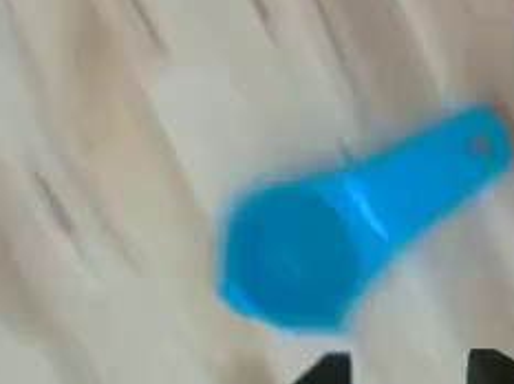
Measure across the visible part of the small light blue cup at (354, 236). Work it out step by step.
Physical span ≈ 12.3 cm
Endpoints: (219, 288), (479, 190)
Span in pixels = sqrt((479 - 219)^2 + (288 - 190)^2) = 278 px
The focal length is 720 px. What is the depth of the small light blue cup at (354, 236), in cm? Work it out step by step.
Distance from the camera = focal length * physical span / span in pixels = 720 * 12.3 / 278 = 31.9 cm
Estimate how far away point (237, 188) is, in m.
0.348
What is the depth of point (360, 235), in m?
0.298
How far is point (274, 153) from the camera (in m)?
0.337
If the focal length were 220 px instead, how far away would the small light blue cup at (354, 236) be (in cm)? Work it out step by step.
Distance from the camera = focal length * physical span / span in pixels = 220 * 12.3 / 278 = 9.7 cm
